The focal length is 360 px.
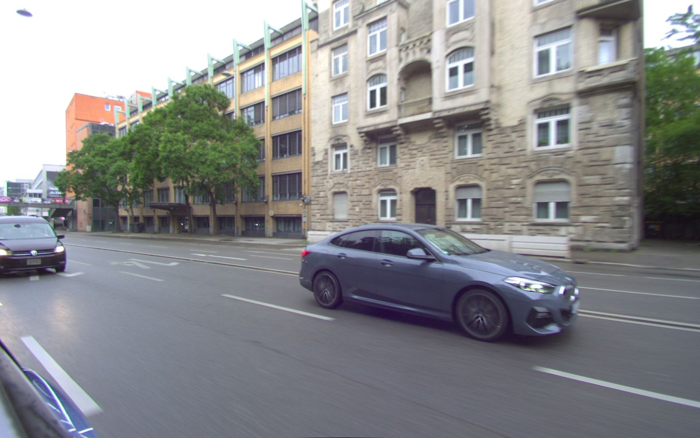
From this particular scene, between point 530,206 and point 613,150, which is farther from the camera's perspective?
point 530,206

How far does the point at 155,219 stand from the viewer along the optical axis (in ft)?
190

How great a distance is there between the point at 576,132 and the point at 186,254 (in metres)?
19.0

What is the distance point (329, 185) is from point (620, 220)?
1687cm

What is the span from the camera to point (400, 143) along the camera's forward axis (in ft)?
72.5

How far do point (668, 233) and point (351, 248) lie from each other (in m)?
34.6

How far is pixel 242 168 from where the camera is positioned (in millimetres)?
33817

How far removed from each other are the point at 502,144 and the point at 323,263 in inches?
599

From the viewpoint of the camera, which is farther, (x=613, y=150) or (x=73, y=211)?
(x=73, y=211)

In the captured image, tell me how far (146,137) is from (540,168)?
3737cm

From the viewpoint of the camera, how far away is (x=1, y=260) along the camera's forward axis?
11.0 meters

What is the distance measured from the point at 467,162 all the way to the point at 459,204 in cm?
242

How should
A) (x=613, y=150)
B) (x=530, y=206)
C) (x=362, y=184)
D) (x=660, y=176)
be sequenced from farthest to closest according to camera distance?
1. (x=660, y=176)
2. (x=362, y=184)
3. (x=530, y=206)
4. (x=613, y=150)

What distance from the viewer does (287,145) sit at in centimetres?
4012

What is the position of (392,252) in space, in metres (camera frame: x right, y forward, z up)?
(0.73, 5.47, -0.51)

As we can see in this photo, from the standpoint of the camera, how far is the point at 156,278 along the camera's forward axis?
9790 mm

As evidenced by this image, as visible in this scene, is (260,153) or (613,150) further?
(260,153)

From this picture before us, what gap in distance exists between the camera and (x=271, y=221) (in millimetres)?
38648

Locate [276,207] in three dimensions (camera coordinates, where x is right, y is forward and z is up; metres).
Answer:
(-7.12, 37.89, 1.00)

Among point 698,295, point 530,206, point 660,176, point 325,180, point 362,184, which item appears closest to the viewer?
point 698,295

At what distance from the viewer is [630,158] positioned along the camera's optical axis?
49.0 ft

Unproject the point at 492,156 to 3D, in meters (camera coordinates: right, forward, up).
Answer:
(7.52, 18.49, 3.04)

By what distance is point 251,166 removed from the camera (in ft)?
134
